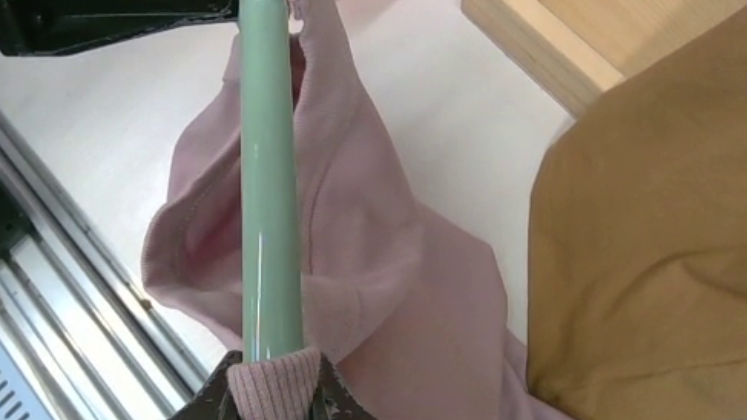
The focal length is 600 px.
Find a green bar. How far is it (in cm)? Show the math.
Position in the image: (272, 239)
Edge pixels: (241, 132), (292, 131)
Size in pixels = √((292 - 241)² + (132 - 131)²) = 51 px
Actual size ≈ 1.1 cm
Depth = focal length × actual size / size in pixels = 600 × 1.1 / 51 = 12.9 cm
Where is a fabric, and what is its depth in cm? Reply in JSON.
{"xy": [657, 213], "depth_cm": 34.1}
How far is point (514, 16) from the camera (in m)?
0.398
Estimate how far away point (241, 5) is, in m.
0.145
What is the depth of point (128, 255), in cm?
47.5
